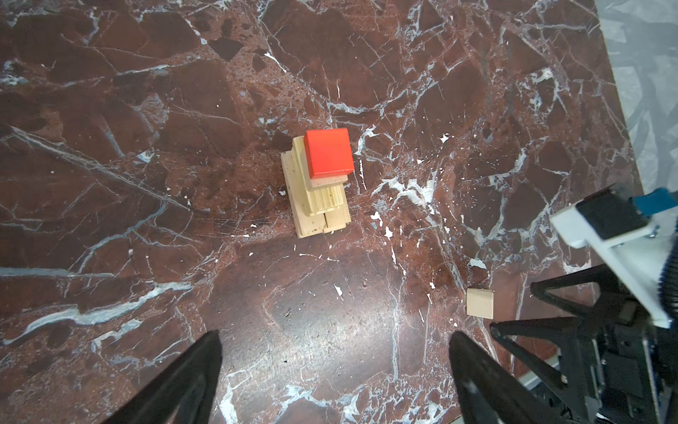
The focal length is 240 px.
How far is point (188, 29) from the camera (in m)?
0.235
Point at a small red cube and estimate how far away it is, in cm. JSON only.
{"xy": [326, 143], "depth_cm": 16.8}
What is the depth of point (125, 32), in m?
0.219
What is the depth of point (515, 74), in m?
0.361
